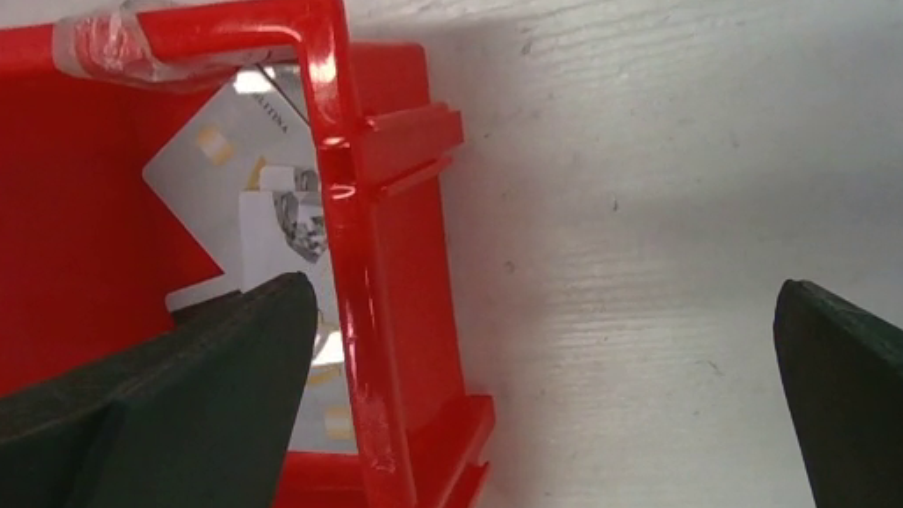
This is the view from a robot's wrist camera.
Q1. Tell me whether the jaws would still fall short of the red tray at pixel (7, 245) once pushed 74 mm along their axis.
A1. no

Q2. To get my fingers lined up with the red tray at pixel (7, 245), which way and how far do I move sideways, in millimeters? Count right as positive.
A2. -143

